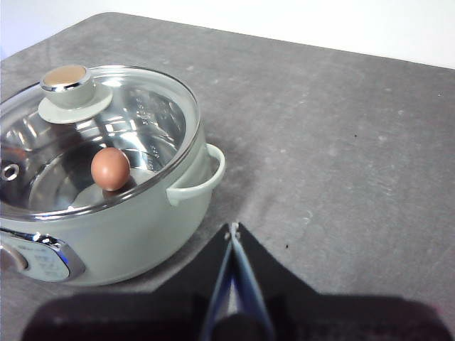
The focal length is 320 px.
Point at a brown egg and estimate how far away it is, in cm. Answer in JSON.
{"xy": [109, 163], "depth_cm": 36.6}
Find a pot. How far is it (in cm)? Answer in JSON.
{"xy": [72, 232], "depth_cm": 26.5}
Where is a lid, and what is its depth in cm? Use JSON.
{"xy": [149, 120], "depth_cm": 41.4}
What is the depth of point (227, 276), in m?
0.108
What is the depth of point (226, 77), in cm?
65.5
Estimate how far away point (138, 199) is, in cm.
27.4
